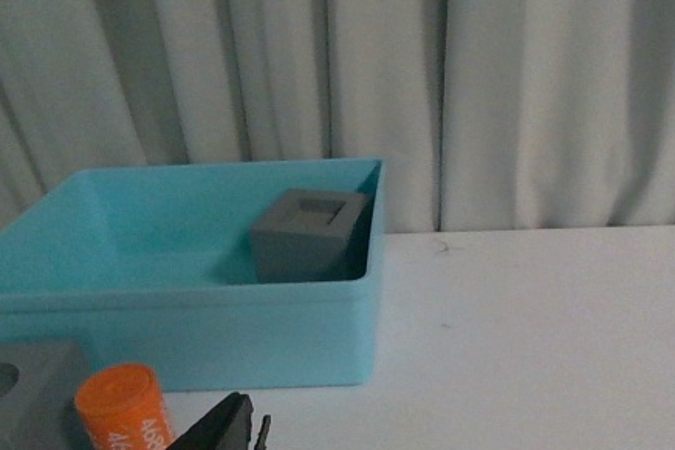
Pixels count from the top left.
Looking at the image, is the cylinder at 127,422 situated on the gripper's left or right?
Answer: left
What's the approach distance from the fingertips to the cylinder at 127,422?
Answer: 0.187m
